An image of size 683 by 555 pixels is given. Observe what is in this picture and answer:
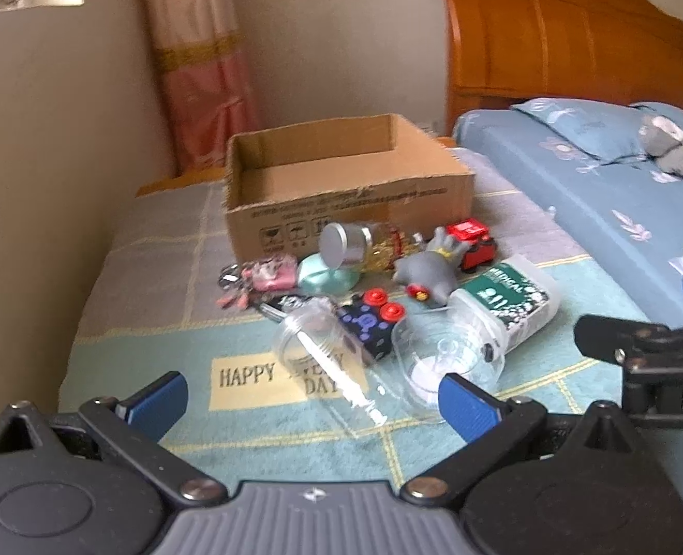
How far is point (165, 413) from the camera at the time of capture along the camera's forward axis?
0.109 metres

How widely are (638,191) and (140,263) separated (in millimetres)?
1058

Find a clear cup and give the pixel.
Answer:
[313, 346]

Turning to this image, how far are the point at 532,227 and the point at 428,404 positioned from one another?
0.284 meters

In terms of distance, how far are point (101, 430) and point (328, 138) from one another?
1.785 ft

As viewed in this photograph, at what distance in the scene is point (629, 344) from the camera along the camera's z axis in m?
0.109

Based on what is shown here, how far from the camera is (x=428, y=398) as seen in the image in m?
0.268

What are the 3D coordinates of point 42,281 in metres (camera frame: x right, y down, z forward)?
(-0.348, 0.003, 0.353)

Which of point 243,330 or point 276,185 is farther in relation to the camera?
point 276,185

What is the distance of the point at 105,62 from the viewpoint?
21.39 inches

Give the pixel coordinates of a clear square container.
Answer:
(448, 361)

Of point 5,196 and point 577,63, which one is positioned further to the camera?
point 577,63

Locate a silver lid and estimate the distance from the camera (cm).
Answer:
[350,248], 30.9 cm

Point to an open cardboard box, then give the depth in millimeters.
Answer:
[350,206], 356 millimeters

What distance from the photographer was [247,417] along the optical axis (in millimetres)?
261

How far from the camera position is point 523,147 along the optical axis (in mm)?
925

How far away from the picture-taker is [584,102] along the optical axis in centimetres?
104.9

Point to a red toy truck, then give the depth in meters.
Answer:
(474, 242), 0.364 meters

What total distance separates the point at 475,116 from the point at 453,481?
4.122ft

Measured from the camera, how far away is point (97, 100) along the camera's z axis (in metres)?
0.523

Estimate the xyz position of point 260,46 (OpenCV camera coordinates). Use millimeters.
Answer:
(-260, -776, 1109)

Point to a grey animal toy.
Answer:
[427,268]

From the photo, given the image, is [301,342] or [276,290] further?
[276,290]
